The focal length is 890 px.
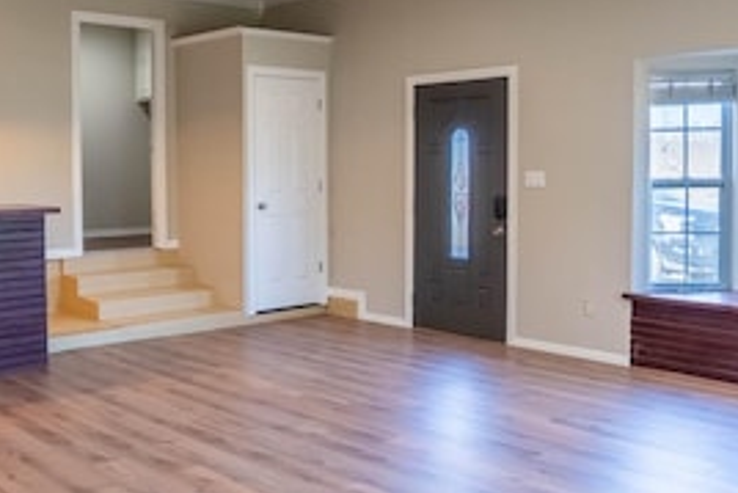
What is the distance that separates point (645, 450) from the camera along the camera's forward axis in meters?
4.49

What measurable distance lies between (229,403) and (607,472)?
2.03m

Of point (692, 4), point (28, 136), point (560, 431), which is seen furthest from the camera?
point (28, 136)

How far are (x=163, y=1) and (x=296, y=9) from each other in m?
1.25

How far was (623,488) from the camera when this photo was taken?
396 centimetres

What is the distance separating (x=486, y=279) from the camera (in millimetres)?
7030

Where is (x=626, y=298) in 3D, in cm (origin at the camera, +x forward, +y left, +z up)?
(630, -167, -34)

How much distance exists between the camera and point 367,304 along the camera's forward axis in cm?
787

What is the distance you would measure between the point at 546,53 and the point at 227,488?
409cm

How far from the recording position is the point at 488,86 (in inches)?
271

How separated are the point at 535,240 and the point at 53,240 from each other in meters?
3.80

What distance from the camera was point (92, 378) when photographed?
551 centimetres

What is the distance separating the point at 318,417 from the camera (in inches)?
191

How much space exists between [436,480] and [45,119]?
15.4ft

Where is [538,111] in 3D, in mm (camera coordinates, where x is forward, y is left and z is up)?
(6615, -1180, 980)

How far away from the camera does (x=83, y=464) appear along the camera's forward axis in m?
3.98

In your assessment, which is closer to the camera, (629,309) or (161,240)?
(629,309)

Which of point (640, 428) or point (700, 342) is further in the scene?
point (700, 342)

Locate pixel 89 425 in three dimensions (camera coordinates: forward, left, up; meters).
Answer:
(4.56, 1.47, -0.94)

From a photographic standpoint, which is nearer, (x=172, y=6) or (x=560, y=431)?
(x=560, y=431)

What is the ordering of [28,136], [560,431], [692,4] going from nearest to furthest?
[560,431], [692,4], [28,136]

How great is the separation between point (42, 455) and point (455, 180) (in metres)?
4.08

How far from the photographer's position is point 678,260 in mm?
6541
